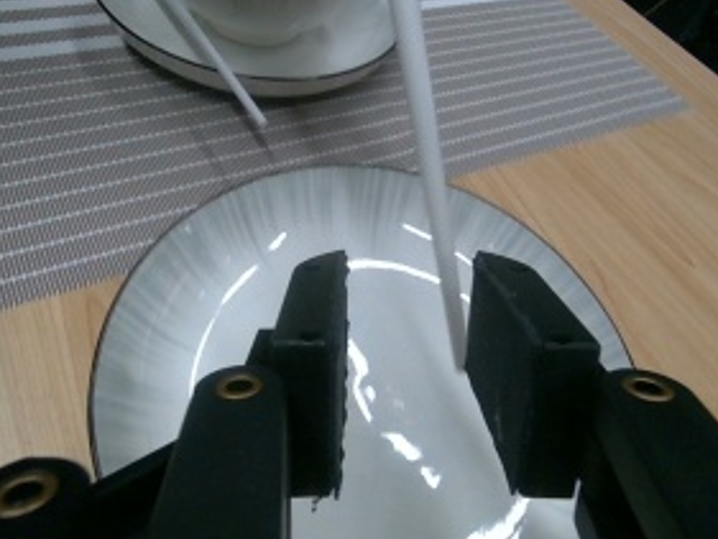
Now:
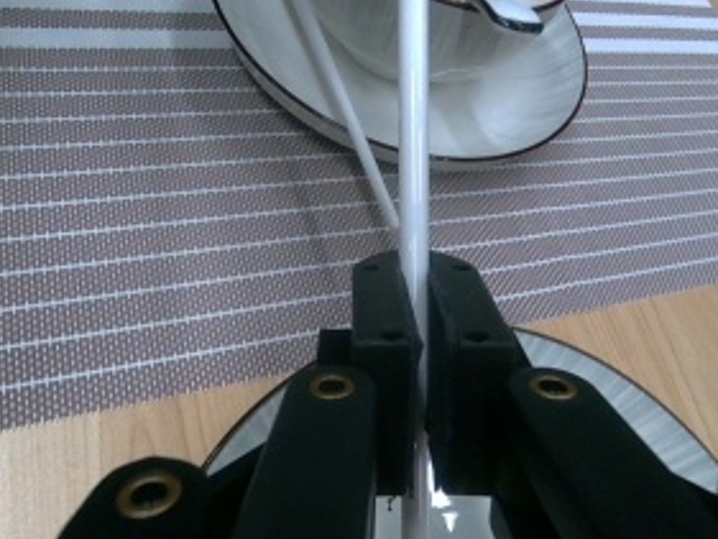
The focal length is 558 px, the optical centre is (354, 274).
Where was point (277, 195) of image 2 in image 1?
[177, 137]
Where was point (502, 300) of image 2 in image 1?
[374, 183]
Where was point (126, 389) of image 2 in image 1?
[77, 277]
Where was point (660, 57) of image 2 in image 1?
[482, 5]
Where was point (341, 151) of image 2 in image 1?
[225, 100]
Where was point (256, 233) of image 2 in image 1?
[165, 164]
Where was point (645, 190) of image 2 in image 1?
[481, 96]
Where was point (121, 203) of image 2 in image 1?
[52, 158]
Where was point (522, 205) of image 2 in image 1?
[379, 118]
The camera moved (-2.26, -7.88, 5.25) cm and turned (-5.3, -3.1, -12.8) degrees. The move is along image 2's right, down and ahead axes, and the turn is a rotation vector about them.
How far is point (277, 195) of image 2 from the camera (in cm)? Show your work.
In image 1: (177, 137)
Lens distortion: small
With the camera's turn undone = (177, 137) rotated by (5.3, 3.1, 12.8) degrees = (245, 50)
Parallax in y = 50 − 195 = -145 px
Pixels from centre = 50 − 274 = -224 px
Depth = (focal length × move down − pixels from centre × move ahead) / parallax = (558 × (-7.88) − (-224) × 5.25) / (-145) = (-4397.04 − (-1176)) / (-145) = -3221.04 / (-145) = 22.2 cm
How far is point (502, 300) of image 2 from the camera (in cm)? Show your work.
In image 1: (374, 183)
Lens distortion: small
With the camera's turn undone = (374, 183) rotated by (5.3, 3.1, 12.8) degrees = (431, 139)
Parallax in y = 139 − 300 = -161 px
Pixels from centre = 139 − 274 = -135 px
Depth = (focal length × move down − pixels from centre × move ahead) / parallax = (558 × (-7.88) − (-135) × 5.25) / (-161) = (-4397.04 − (-708.75)) / (-161) = -3688.29 / (-161) = 22.9 cm
